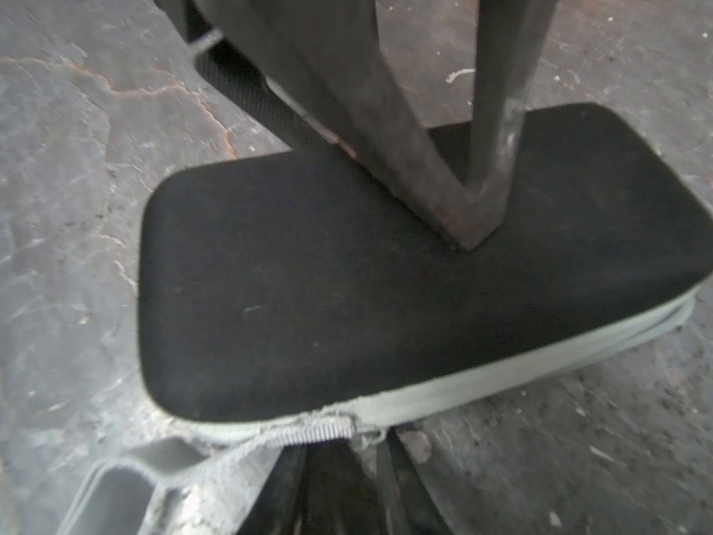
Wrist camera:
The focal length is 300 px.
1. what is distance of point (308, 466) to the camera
It's roughly 3.5 inches from the lens.
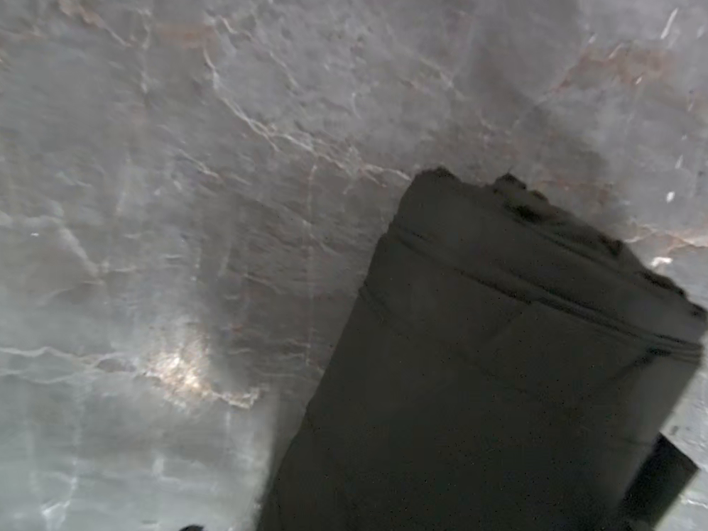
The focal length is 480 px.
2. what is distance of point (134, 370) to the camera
It's roughly 4.4 inches from the lens.
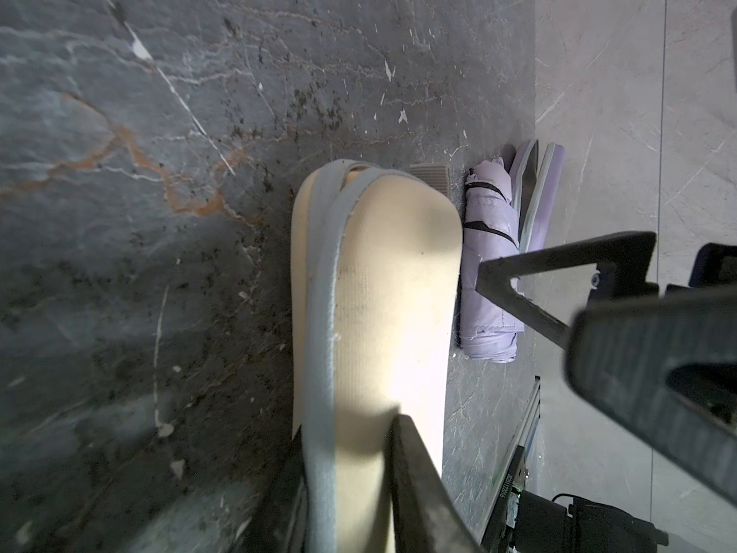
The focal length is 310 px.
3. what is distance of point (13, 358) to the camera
It's roughly 2.3 inches from the lens.
